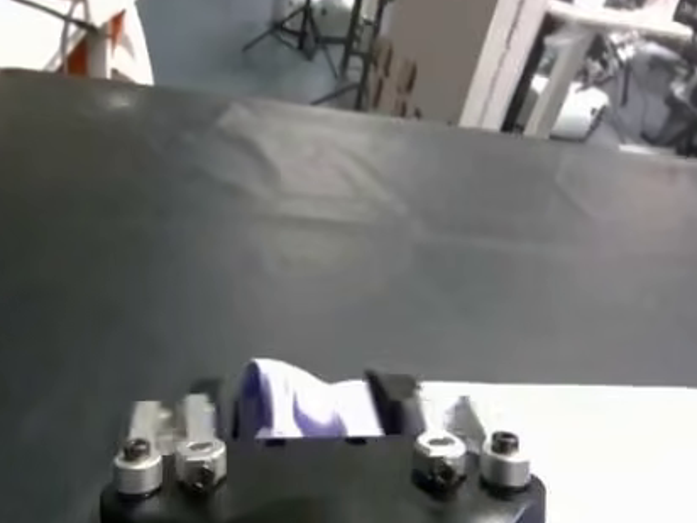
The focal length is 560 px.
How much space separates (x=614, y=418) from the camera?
0.928ft

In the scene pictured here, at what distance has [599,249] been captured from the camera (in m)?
0.45

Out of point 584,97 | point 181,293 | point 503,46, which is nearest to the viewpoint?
point 181,293

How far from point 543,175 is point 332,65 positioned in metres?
2.97

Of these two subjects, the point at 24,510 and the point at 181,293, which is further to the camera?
the point at 181,293

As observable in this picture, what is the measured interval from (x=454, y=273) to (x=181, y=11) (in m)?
3.82

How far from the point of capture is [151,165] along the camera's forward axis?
1.310 feet

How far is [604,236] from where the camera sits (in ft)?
1.52

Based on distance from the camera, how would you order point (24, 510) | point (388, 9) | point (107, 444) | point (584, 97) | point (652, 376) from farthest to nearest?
point (584, 97) > point (388, 9) > point (652, 376) > point (107, 444) > point (24, 510)

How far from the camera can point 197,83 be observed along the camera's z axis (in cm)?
266.9

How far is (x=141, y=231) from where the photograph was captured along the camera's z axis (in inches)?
13.21

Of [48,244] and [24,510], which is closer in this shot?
[24,510]

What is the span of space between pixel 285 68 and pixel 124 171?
2.89 m

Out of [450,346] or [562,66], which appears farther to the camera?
[562,66]

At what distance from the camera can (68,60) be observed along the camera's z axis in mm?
973

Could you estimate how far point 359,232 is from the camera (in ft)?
1.27

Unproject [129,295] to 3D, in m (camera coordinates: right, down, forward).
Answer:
(-0.119, 0.018, 0.290)

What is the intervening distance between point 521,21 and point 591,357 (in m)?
1.09

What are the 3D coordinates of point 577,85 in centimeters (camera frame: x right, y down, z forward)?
(84.2, -65.4, 216.1)

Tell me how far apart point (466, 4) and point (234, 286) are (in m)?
1.25

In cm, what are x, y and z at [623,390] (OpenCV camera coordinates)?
(13.7, 6.5, 29.7)

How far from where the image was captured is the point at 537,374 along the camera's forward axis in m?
0.32

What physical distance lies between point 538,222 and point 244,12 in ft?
12.79
